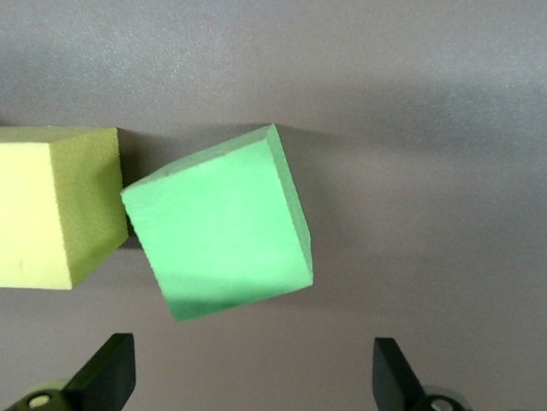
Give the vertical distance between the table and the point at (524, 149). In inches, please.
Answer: 0.0
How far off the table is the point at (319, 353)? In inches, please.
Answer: 0.0
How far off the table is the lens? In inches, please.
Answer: 8.1
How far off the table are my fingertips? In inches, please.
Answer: 2.6
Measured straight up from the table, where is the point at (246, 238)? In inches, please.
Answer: 2.4
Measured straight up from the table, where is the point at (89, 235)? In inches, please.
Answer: 1.6
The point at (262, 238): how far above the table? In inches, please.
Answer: 2.4
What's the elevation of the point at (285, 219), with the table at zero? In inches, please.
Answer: 2.4
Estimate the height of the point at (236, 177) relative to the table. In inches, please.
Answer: 2.3
